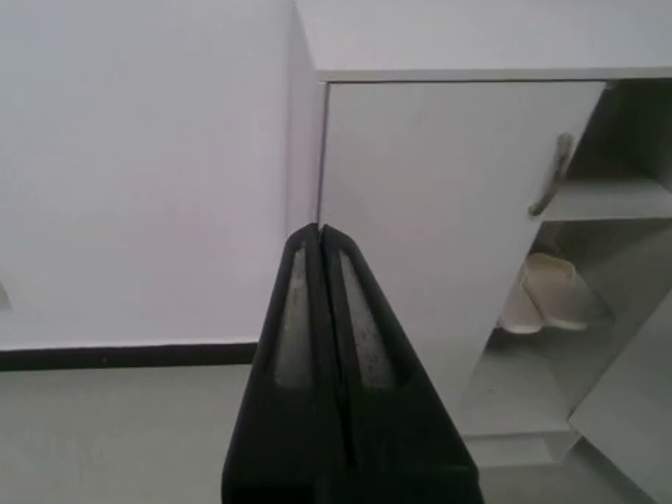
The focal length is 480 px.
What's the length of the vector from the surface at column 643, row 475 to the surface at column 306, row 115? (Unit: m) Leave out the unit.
0.913
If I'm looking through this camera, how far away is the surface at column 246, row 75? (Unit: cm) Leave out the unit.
76.9
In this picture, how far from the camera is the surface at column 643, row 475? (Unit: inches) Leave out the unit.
36.9
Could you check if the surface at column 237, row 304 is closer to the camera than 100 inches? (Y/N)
Y
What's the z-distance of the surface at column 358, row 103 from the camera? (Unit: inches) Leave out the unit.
18.8
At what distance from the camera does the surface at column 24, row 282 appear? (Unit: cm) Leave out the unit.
97.3
